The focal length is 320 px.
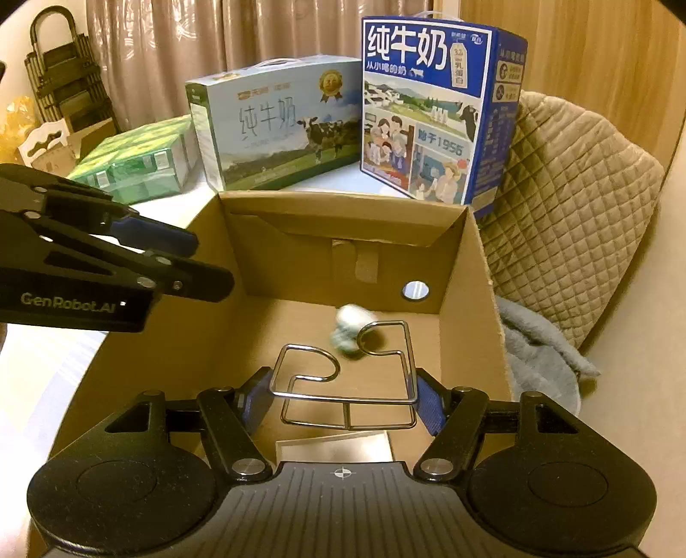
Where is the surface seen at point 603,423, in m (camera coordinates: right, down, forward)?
(0.617, 0.299, 0.524)

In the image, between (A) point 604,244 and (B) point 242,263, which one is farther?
(A) point 604,244

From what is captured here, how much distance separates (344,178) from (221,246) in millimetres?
316

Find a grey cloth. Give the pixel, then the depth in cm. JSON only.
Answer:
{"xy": [540, 352], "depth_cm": 54.5}

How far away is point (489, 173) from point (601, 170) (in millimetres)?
244

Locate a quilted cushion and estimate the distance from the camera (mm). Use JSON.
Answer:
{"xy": [570, 206], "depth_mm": 439}

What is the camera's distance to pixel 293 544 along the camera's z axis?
38mm

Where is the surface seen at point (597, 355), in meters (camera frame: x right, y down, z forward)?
(0.649, 0.148, 0.615)

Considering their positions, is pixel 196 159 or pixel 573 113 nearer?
pixel 573 113

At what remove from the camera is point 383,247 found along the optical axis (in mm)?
262

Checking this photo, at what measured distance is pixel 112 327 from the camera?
85 millimetres

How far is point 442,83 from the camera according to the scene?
31.8 centimetres

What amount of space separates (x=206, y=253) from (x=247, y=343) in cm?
9.7

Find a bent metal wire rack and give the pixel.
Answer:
(347, 401)

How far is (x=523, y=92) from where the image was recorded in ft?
1.183

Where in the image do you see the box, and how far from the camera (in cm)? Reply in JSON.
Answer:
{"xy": [343, 215], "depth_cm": 24.4}

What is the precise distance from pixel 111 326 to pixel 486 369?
0.173m

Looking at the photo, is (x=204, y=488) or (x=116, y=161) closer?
(x=204, y=488)

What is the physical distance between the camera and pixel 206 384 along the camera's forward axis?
25.9 centimetres

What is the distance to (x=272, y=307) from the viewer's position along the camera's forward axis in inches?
12.80

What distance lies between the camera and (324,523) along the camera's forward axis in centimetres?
4.3
